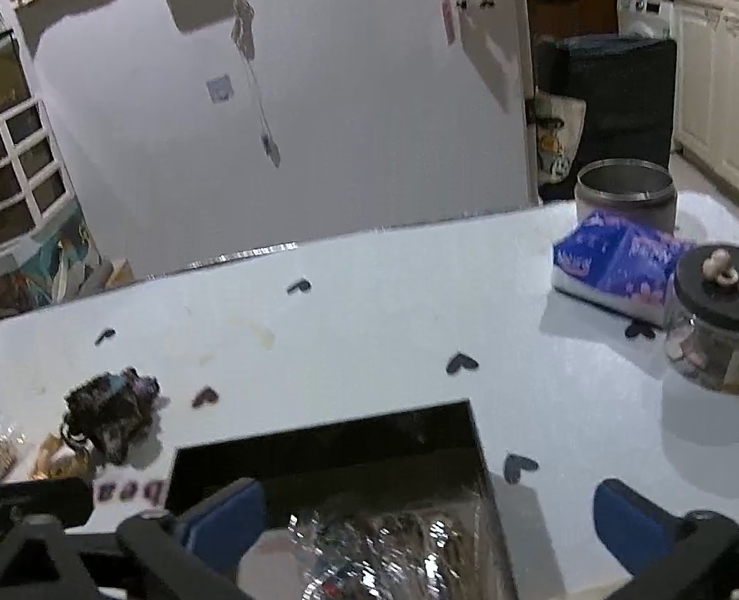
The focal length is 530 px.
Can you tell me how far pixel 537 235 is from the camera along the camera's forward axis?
581 mm

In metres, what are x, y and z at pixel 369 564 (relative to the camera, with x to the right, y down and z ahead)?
(-0.003, 0.160, 0.296)

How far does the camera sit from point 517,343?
1.467 feet

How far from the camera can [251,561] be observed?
1.065 ft

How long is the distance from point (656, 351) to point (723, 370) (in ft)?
0.225

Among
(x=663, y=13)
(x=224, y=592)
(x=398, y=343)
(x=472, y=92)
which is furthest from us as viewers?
(x=663, y=13)

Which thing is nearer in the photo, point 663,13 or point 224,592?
point 224,592

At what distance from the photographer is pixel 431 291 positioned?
0.535 m

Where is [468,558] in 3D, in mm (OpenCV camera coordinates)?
(56, 151, 283)

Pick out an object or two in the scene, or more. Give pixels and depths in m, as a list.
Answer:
- black open box [322,451]: 0.338 m
- black lid [727,322]: 0.315 m
- dark fluffy scrunchie [110,408]: 0.430 m
- blue tissue pack [620,264]: 0.426 m
- shiny wrapped packet [379,562]: 0.295 m
- metal tin [627,193]: 0.537 m

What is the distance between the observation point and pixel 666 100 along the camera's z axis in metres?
1.160

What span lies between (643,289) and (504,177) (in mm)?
898

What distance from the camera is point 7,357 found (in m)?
0.642

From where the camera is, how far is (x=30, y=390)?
561 mm

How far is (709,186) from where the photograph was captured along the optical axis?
209.2cm

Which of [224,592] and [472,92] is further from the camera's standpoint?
[472,92]

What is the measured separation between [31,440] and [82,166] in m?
0.977

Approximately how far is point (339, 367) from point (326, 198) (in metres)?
0.872
